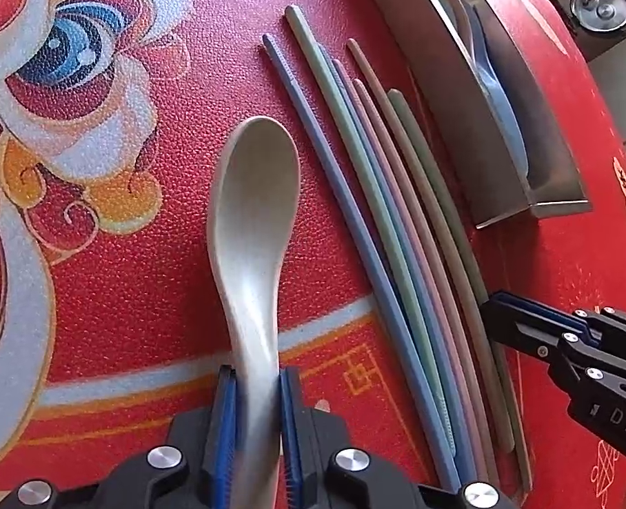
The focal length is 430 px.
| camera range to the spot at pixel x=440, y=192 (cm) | 21 |
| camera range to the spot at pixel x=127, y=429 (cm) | 11 |
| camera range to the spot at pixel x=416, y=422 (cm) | 16 |
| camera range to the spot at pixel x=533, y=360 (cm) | 22 |
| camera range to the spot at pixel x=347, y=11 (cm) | 22 |
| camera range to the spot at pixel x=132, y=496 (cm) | 6 |
